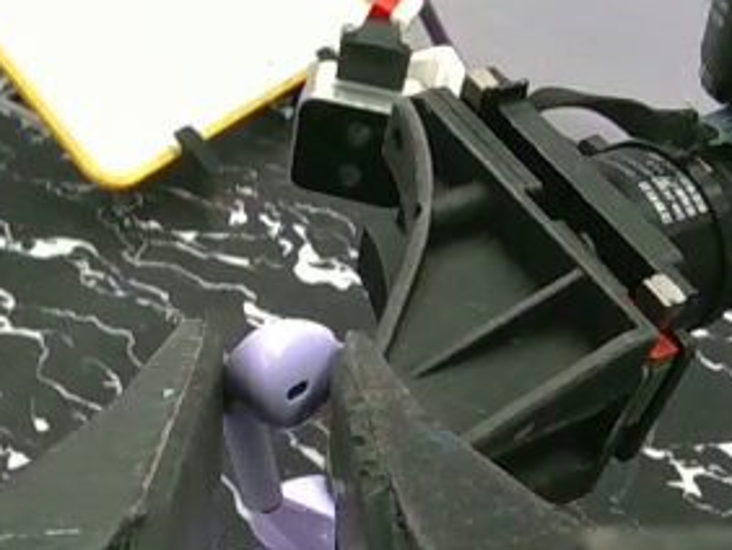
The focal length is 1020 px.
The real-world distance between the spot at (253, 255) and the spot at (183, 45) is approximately 146 millimetres.
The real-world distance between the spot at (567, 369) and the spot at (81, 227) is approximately 359 millimetres.
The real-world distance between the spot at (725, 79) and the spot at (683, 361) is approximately 89 millimetres.
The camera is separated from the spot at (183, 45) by 592 millimetres.
